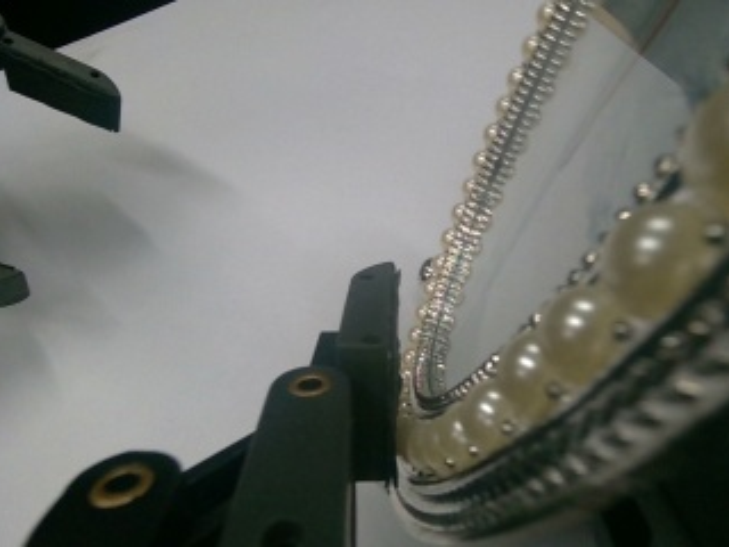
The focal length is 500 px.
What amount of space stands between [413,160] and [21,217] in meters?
0.185

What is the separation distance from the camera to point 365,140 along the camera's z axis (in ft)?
0.789

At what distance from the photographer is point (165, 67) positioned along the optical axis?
339 millimetres

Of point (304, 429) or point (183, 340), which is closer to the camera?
point (304, 429)

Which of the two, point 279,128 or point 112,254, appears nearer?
point 112,254

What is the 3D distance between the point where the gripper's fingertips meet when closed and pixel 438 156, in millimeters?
126

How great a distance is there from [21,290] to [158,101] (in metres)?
0.178

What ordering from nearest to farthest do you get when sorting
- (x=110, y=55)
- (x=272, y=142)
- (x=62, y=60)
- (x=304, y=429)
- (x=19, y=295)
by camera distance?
(x=304, y=429) → (x=19, y=295) → (x=62, y=60) → (x=272, y=142) → (x=110, y=55)

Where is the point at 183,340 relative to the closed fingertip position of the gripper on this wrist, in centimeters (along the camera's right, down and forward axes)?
(-8.0, 1.7, 6.4)

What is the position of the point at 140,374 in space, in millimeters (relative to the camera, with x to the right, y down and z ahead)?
(-73, 33, 168)

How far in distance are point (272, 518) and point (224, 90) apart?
297mm

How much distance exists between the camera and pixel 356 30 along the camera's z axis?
1.094 feet

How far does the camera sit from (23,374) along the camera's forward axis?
0.177 m

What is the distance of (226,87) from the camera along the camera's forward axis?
0.305 m

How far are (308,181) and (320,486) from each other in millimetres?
185

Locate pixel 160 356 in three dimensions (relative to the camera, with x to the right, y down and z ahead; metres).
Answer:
(-0.068, 0.028, 0.172)

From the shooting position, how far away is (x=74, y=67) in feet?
0.663

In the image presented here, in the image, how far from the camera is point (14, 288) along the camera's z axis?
0.535 feet

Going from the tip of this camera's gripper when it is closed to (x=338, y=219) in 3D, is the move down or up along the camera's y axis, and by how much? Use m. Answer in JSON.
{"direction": "up", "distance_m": 0.028}

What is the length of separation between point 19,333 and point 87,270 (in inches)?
1.30

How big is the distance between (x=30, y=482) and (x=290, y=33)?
1.003ft

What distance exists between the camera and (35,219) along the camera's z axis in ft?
0.789

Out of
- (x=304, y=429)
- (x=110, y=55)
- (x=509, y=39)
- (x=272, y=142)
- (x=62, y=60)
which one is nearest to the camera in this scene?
(x=304, y=429)

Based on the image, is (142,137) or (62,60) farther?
(142,137)

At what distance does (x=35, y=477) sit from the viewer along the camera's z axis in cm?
15.0

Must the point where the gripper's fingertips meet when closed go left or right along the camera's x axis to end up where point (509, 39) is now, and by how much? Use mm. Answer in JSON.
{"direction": "right", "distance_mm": 69}

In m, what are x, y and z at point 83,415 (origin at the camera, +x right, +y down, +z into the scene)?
(-0.087, 0.044, 0.161)
